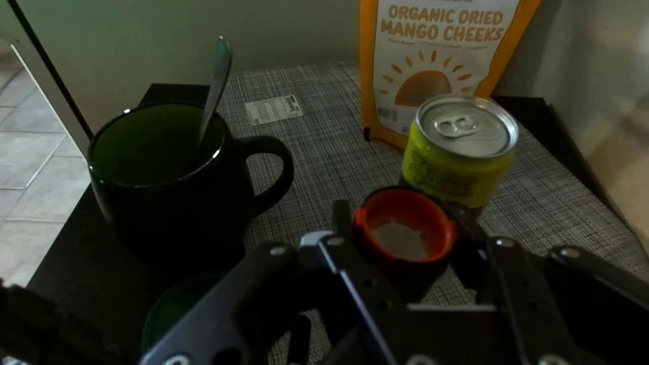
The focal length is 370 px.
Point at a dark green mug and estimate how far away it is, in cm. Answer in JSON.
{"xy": [179, 202], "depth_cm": 22.7}
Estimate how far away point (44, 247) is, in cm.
119.3
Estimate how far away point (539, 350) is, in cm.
7.1
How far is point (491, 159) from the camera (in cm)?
18.6
